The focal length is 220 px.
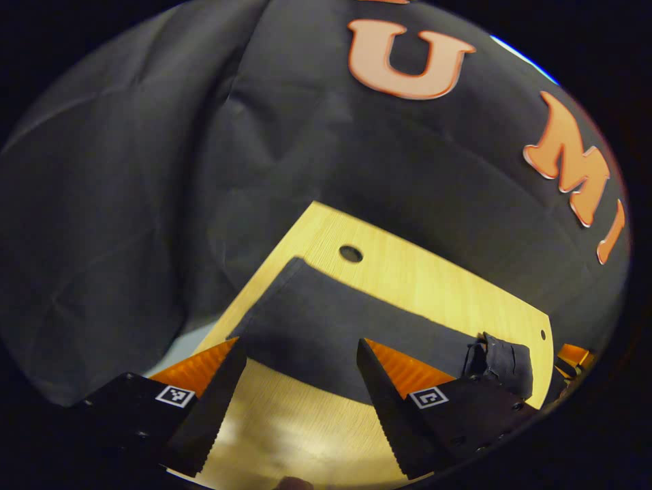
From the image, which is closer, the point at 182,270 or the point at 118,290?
the point at 118,290

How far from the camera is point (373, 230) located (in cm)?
52.8

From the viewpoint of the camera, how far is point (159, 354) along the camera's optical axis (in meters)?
0.552

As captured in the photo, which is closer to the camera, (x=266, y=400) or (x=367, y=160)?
(x=266, y=400)

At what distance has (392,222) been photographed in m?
0.555

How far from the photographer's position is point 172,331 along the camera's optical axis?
0.593 m

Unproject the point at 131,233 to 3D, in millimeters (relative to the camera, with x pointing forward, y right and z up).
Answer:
(323, -403, 31)

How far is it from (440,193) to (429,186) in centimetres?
3.3

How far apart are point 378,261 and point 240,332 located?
12.25 inches

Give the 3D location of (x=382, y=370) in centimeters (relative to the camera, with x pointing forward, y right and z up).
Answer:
(10.2, 3.4, -8.0)

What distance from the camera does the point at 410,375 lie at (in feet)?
0.302

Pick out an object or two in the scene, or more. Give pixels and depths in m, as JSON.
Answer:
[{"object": "jeans", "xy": [338, 334], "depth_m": 0.300}, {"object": "table", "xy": [413, 280], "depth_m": 0.437}]

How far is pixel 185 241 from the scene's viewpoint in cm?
50.7

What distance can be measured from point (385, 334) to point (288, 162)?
492 mm

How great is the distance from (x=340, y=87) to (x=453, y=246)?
20.71 inches

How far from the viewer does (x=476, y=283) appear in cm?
50.2

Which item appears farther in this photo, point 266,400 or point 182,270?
point 182,270

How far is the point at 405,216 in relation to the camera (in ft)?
1.741
